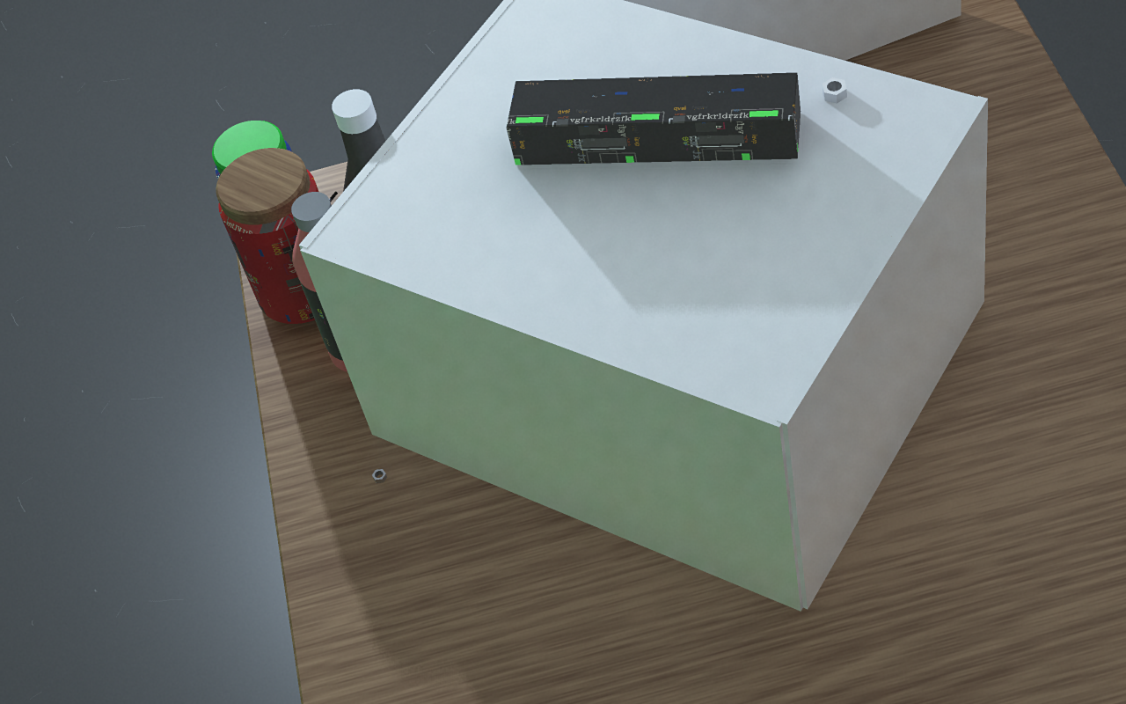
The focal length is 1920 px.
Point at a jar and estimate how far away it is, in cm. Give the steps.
Location: (266, 226)
Edges: (263, 312), (268, 148)
Span in pixels = √((268 - 263)² + (312 - 148)²) = 164 px
Physical span ≈ 14.2 cm
Distance from the camera = focal length × physical span / span in pixels = 1920 × 14.2 / 164 = 166.2 cm
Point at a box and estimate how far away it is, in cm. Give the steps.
Location: (655, 119)
Edges: (507, 122), (799, 115)
Span in pixels = √((799 - 507)² + (122 - 115)²) = 292 px
Physical span ≈ 20.3 cm
Distance from the camera = focal length × physical span / span in pixels = 1920 × 20.3 / 292 = 133.5 cm
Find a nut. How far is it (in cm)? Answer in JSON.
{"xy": [836, 94], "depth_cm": 135.3}
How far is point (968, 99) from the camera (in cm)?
134.1
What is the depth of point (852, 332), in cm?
124.4
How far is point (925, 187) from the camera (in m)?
1.29
